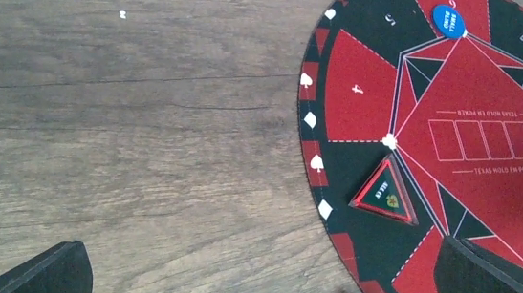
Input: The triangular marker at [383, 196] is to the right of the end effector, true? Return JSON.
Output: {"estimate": true}
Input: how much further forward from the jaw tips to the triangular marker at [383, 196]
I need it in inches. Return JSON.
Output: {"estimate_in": 8.5}
